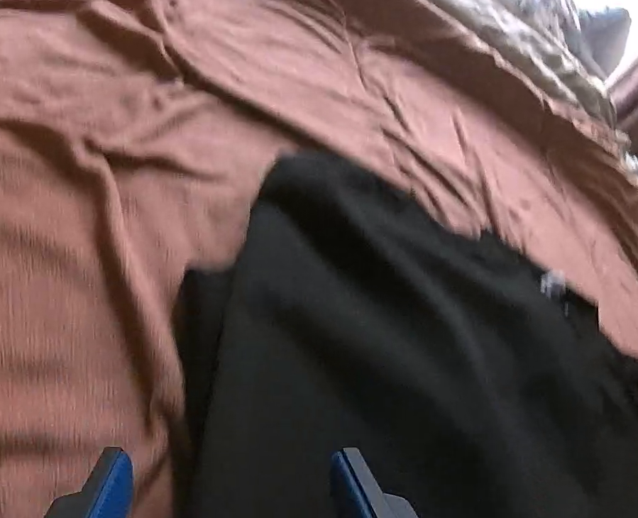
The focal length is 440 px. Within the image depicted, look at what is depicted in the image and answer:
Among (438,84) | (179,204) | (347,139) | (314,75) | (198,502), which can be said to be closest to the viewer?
(198,502)

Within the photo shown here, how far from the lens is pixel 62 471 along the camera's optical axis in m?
0.109

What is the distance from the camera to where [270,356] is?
164 millimetres

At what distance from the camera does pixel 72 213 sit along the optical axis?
173mm

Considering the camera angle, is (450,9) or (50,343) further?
(450,9)

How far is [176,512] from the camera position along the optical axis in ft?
0.402

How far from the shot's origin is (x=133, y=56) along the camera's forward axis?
27.5 cm

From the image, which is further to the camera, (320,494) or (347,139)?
(347,139)

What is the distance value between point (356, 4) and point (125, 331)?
59.4cm

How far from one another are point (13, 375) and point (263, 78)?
299mm

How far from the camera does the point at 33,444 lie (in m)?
0.109

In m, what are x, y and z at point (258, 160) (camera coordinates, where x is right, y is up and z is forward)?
(-0.035, 0.062, 0.265)

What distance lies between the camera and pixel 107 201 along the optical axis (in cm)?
18.2

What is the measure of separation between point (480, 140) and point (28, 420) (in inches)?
21.51

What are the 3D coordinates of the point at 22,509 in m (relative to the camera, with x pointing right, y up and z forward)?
(-0.090, -0.076, 0.094)

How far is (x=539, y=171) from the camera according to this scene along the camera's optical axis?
612mm

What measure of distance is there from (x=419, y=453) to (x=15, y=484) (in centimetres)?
14.9

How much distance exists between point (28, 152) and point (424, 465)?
0.767 ft

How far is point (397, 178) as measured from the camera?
0.334 metres

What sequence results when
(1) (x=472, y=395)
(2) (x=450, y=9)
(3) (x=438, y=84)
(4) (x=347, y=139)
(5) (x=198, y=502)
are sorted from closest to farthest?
(5) (x=198, y=502)
(1) (x=472, y=395)
(4) (x=347, y=139)
(3) (x=438, y=84)
(2) (x=450, y=9)

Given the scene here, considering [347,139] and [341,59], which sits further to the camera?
[341,59]

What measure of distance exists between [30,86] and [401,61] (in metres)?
0.479

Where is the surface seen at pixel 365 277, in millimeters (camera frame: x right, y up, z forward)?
(22, -8, 208)
